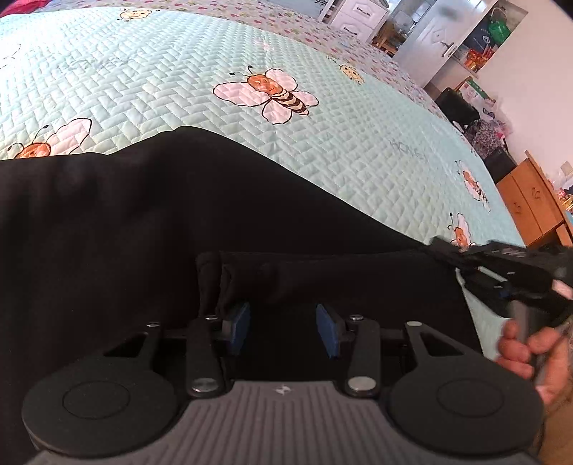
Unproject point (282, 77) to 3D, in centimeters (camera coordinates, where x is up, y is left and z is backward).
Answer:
(27.1, 0.1, -37.8)

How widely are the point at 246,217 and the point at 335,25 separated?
7.453 ft

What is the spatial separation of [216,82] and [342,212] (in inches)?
9.75

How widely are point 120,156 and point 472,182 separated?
0.72 m

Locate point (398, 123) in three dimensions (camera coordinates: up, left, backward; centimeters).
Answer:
(25.5, -24.8, -49.3)

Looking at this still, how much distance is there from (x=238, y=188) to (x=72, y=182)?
0.12 meters

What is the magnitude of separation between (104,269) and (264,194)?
118mm

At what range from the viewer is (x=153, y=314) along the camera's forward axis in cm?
13.3

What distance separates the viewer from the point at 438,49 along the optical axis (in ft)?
5.47

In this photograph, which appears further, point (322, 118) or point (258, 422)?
point (322, 118)

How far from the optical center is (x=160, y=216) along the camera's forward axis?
15.5 centimetres

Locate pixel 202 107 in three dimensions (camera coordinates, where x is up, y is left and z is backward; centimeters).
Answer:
(14.8, 8.9, -25.6)

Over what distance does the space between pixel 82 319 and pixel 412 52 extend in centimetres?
322.4

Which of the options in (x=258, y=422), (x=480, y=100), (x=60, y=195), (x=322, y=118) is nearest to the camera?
(x=258, y=422)

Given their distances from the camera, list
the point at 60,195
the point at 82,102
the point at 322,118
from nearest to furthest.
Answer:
the point at 60,195 < the point at 82,102 < the point at 322,118

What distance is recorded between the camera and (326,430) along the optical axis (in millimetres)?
45

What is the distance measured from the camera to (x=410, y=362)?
0.07m

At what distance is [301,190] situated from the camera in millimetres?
199

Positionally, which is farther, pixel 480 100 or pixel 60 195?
pixel 480 100

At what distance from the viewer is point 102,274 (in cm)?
12.7

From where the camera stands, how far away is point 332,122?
1.160 feet

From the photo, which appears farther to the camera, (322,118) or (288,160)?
(322,118)

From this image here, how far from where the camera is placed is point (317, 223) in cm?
19.8
